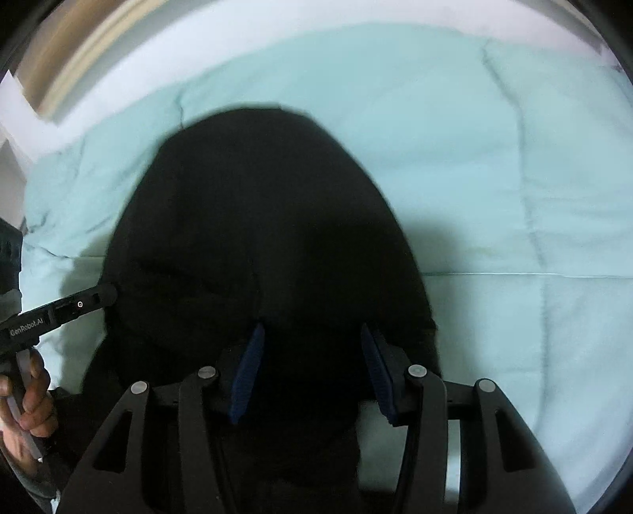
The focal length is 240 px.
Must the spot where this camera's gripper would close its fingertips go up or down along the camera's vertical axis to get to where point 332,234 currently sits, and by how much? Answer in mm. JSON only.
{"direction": "up", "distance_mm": 53}

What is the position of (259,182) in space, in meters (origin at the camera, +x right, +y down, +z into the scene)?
(-0.038, -0.054, 0.154)

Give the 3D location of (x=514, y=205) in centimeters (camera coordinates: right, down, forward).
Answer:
(13.2, -3.8, 11.8)

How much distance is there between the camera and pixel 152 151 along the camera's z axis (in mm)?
242

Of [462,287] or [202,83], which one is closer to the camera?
[462,287]

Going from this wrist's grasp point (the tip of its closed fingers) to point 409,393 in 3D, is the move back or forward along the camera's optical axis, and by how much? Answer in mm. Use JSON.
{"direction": "back", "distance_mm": 59}

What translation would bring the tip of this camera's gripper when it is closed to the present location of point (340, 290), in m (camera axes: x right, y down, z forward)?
(0.013, -0.021, 0.003)

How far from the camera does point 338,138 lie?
157mm

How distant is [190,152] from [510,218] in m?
0.24

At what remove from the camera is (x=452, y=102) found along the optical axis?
13.4cm

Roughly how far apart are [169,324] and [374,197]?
0.15 meters

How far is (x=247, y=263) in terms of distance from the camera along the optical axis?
5.61 inches

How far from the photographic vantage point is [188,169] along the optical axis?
16.0 cm

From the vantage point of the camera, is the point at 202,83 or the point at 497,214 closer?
the point at 497,214

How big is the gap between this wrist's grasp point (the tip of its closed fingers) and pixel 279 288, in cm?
3.1

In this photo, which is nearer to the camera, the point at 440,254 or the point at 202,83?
the point at 440,254

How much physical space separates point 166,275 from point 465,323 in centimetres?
19.0

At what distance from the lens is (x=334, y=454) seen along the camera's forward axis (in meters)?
0.10

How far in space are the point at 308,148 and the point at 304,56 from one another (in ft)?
0.47

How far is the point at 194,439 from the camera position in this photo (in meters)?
0.05

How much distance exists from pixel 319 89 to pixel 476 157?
140mm

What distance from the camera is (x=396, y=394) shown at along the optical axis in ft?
0.23

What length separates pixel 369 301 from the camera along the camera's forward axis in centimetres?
12.9

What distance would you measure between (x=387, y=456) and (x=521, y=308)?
4.67 inches

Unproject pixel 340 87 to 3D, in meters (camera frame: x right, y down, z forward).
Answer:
(0.021, -0.149, 0.166)
